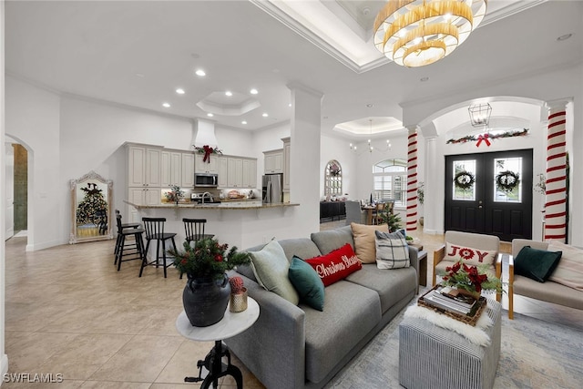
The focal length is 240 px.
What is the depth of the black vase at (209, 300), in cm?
130.2
